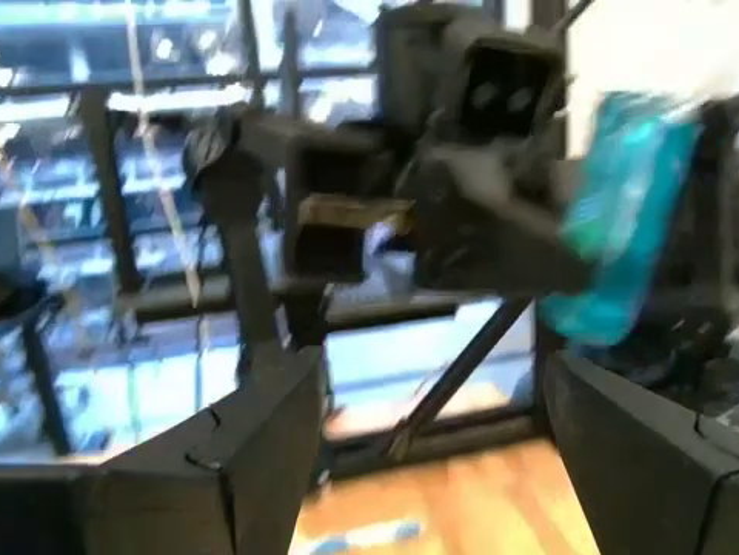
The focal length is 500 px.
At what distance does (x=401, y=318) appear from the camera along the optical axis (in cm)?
108.5

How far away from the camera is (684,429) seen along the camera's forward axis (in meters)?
0.068

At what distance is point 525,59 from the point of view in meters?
0.215

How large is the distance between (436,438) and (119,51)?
2.941 m

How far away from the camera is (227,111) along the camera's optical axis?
482mm

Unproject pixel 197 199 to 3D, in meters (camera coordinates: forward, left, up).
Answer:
(0.530, 0.180, 0.082)

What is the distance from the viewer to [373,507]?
0.569 m

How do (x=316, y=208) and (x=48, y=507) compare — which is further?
(x=316, y=208)

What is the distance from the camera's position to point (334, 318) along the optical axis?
105.5 centimetres

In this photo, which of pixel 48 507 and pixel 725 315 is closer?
pixel 48 507

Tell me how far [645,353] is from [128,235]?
101.0 centimetres

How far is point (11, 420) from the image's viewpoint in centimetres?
269.3

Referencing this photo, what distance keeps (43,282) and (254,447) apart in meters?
2.396

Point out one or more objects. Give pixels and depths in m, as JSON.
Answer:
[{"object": "held bottle", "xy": [622, 216], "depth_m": 0.133}]

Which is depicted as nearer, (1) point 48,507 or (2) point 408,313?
(1) point 48,507

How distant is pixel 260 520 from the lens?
7.0 centimetres

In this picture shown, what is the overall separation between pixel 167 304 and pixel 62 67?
2423 millimetres

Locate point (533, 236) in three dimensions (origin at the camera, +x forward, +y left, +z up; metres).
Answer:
(0.158, -0.052, 0.013)
